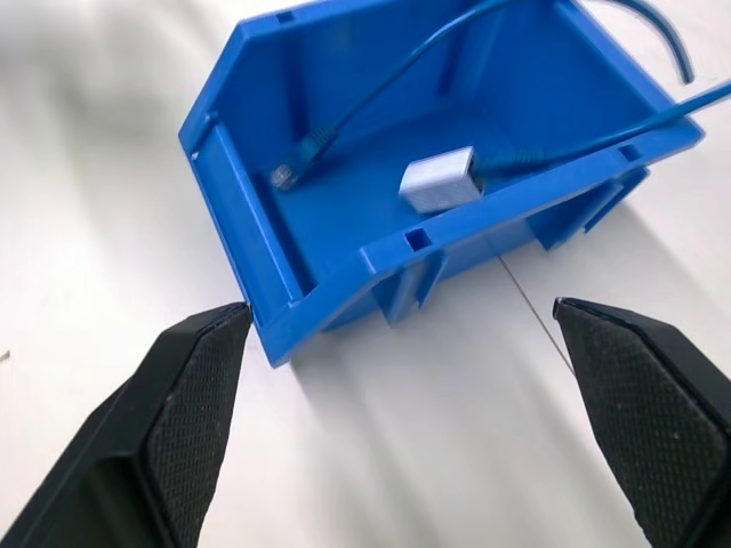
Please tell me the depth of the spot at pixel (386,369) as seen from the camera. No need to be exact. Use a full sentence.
Looking through the camera, the spot at pixel (386,369) is about 21cm away.

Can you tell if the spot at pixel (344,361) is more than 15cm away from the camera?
yes

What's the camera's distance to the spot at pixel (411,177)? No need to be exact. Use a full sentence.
Measured from the camera, the spot at pixel (411,177) is 23cm away.

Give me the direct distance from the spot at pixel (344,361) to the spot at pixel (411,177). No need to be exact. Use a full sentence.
In the real scene, the spot at pixel (344,361) and the spot at pixel (411,177) are separated by 10cm, point to point.

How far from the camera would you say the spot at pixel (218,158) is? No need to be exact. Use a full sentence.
Seen from the camera, the spot at pixel (218,158) lies at a depth of 19cm.

